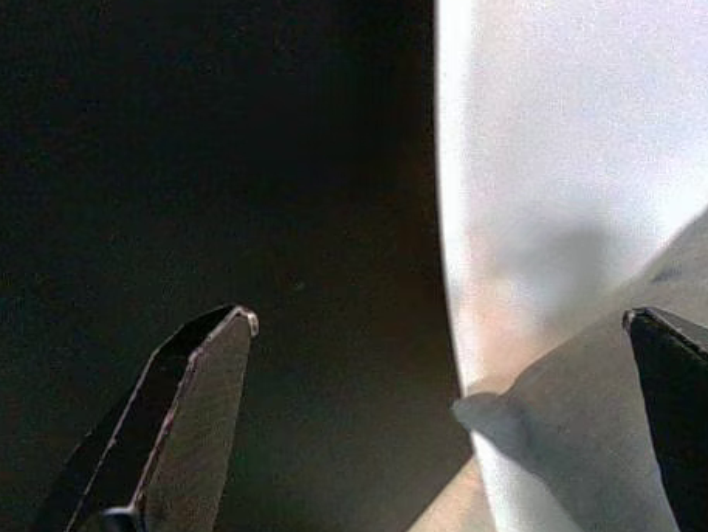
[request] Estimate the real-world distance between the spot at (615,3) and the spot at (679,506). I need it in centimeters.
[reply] 28.4 cm
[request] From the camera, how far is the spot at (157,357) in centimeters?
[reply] 8.7 cm
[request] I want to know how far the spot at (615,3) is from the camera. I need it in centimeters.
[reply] 30.5 cm
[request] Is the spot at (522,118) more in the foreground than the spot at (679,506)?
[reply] No
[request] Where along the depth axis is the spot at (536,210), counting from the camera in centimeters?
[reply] 34.8 cm
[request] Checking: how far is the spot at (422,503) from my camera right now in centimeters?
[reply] 74.6 cm
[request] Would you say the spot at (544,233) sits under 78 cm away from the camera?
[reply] Yes
